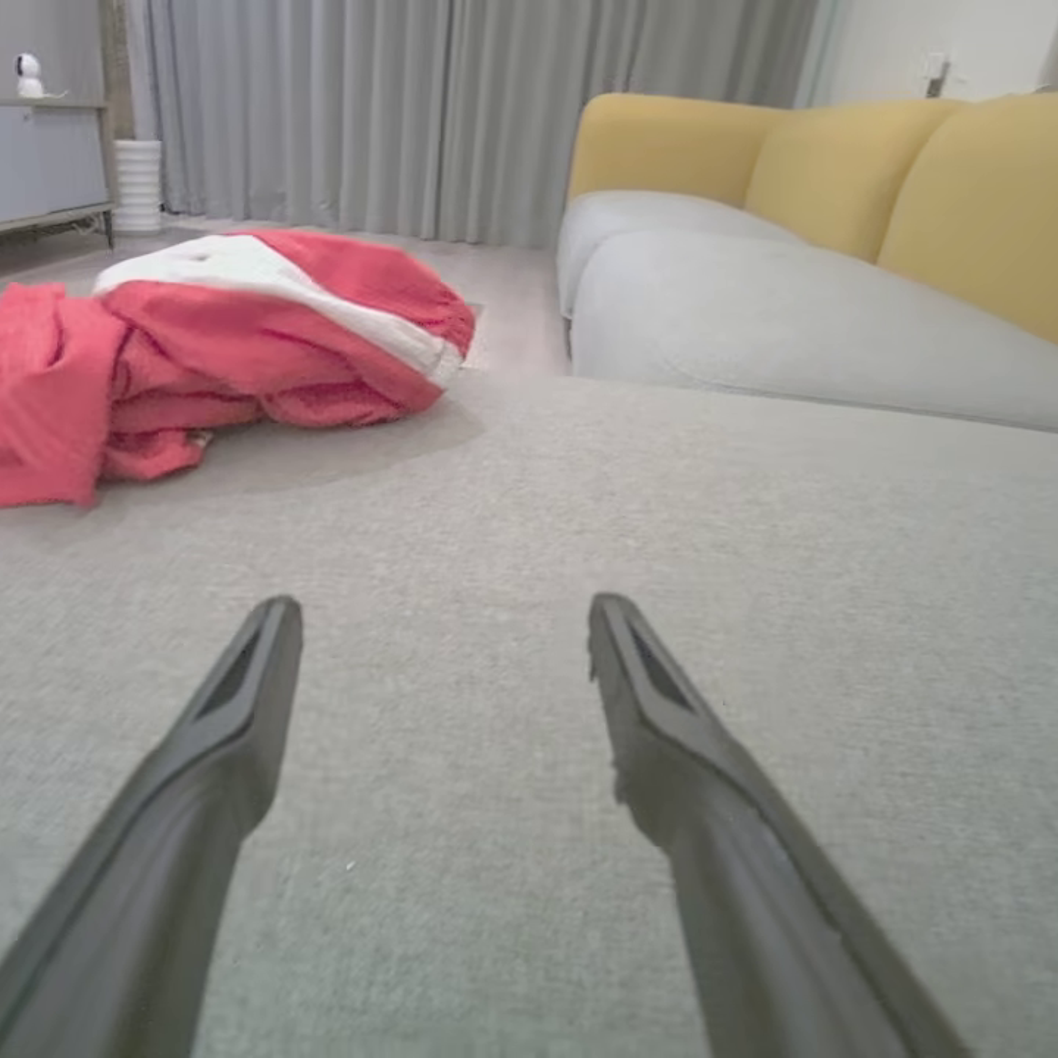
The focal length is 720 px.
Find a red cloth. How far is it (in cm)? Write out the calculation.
Location: (300, 328)
Endpoints: (96, 296), (142, 479)
Size in the image = √((142 - 96)² + (479 - 296)²) = 189 px
True size ≈ 8.6 cm
Depth = focal length × true size / size in the image = 720 × 8.6 / 189 = 32.8 cm
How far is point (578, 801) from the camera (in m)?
0.193
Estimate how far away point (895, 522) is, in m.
0.311
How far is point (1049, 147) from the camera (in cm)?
102.5
